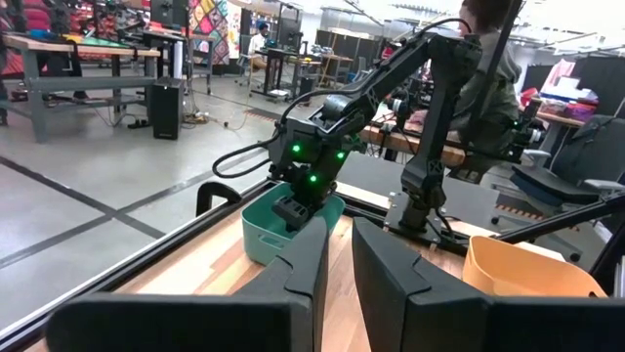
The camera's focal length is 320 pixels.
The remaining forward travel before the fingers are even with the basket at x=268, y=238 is 35 centimeters.
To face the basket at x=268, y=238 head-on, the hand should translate 9 centimeters left and 21 centimeters down.
